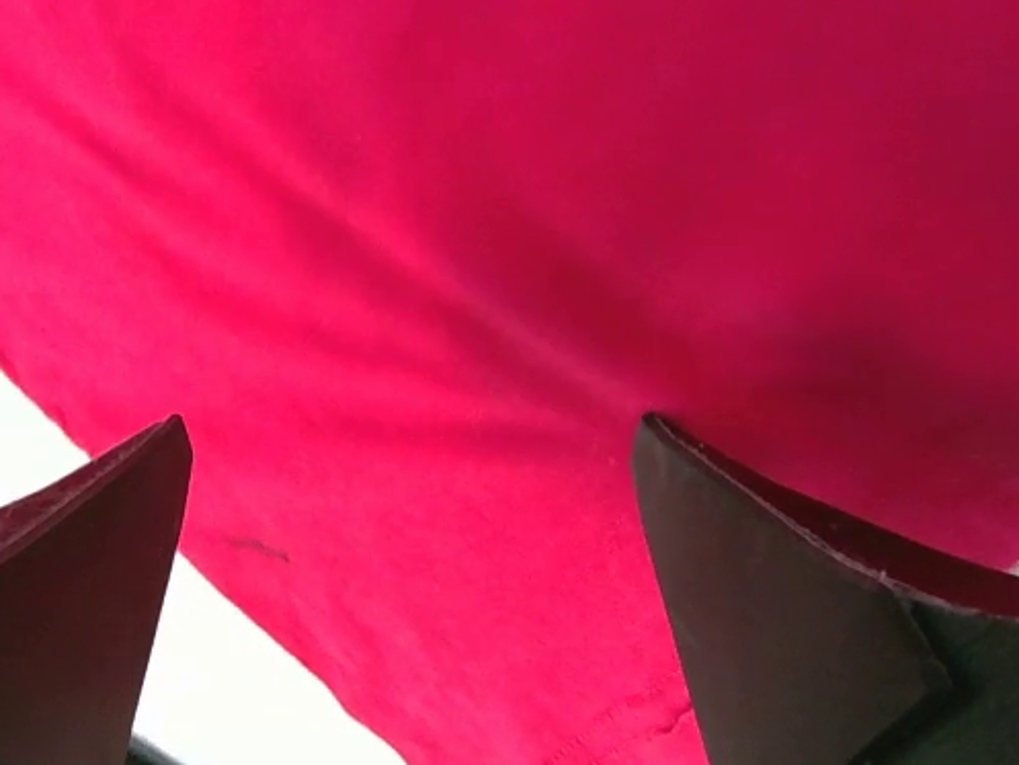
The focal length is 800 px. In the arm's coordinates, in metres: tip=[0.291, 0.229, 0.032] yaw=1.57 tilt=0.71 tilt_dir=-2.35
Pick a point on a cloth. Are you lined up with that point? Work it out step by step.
Cloth: at (411, 163)
Spot straight below the gripper: (467, 396)
Gap right in the image ≈ -0.012 m
Gap up in the image ≈ 0.047 m
Image right, in the arm's axes = (cos(yaw), sin(yaw)) = (cos(1.57), sin(1.57)) = (0.001, 1.000)
Image up, in the arm's axes = (-sin(yaw), cos(yaw)) = (-1.000, 0.001)
Move = gap right × image right + gap up × image up = -0.012 × (0.001, 1.000) + 0.047 × (-1.000, 0.001) = (-0.047, -0.012) m
New position = tip + move = (0.291, 0.229) + (-0.047, -0.012) = (0.244, 0.217) m
Distance to move = √((-0.047)² + (-0.012)²) = 0.049 m
Lined up (within 0.02 m)? 0.049 ≥ 0.02, so no
